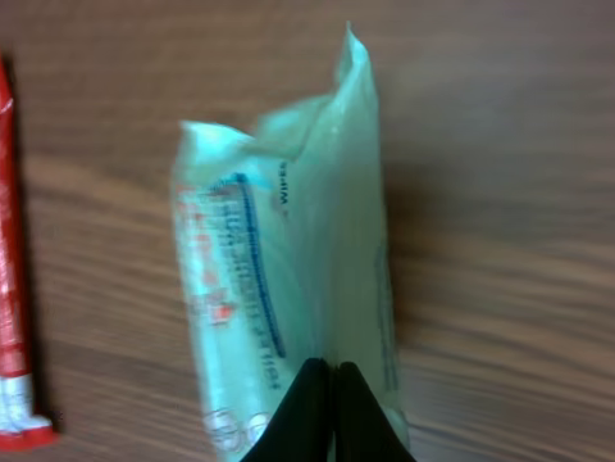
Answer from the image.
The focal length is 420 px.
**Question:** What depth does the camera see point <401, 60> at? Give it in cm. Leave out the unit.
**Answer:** 13.7

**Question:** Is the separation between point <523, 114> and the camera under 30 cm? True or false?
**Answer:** True.

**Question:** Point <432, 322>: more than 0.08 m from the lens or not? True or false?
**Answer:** True.

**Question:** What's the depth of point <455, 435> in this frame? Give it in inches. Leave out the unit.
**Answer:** 5.7

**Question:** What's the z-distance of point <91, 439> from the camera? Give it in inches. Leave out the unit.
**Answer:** 6.9

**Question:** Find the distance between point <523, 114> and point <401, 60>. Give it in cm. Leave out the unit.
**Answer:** 4.4

